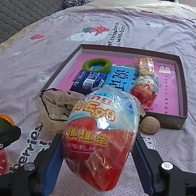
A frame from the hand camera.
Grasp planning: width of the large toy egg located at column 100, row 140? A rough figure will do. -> 5 centimeters
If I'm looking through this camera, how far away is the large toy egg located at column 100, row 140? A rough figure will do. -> 9 centimeters
